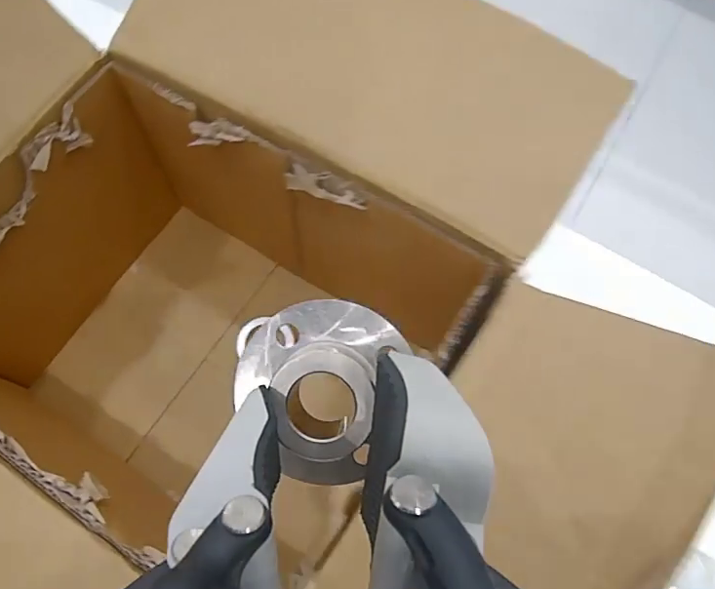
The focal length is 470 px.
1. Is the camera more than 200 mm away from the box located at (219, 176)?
Yep
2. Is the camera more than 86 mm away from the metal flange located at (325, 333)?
Yep
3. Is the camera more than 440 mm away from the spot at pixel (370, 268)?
Nope
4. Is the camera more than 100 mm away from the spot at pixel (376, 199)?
Yep
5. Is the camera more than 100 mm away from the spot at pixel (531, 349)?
Yep
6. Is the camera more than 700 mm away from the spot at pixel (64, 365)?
Nope
